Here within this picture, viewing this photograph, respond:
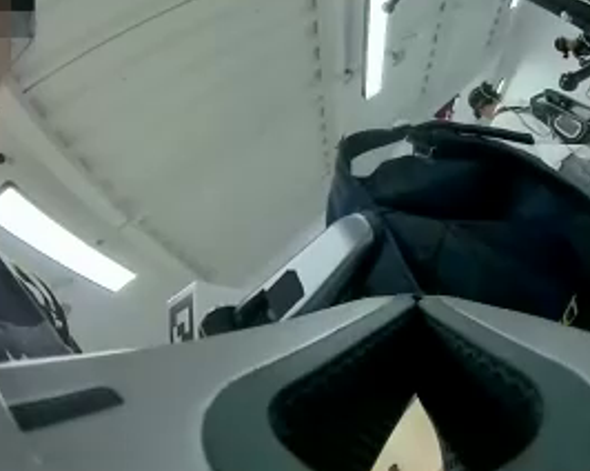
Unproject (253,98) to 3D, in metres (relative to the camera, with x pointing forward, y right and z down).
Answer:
(2.559, -0.363, -1.032)

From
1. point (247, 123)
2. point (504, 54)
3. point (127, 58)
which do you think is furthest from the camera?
point (504, 54)

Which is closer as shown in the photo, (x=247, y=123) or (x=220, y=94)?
(x=220, y=94)

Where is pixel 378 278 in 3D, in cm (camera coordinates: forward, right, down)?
(18.4, 4.4, 2.5)

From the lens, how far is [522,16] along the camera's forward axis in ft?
11.244

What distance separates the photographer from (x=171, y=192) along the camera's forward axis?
2.739 metres

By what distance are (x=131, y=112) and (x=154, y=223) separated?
1.036m

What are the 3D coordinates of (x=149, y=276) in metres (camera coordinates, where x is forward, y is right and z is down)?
(3.193, -1.294, 0.390)

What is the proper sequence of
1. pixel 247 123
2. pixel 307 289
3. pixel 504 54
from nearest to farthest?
pixel 307 289 → pixel 247 123 → pixel 504 54

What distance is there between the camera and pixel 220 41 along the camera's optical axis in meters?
2.003

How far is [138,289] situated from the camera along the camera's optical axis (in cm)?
319.8

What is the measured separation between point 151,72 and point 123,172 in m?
0.715

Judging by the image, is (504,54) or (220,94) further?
(504,54)

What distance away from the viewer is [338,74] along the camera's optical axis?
2.714 metres

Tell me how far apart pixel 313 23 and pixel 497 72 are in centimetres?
348.7

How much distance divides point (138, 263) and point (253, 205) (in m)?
1.221

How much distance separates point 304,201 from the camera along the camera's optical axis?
4.268m

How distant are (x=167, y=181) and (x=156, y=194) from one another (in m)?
0.134

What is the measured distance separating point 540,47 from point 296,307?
544.6 cm

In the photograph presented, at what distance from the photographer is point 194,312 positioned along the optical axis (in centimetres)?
24.2

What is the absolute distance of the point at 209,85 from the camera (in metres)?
2.227

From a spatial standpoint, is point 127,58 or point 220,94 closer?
point 127,58

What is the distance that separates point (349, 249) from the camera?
0.183 meters
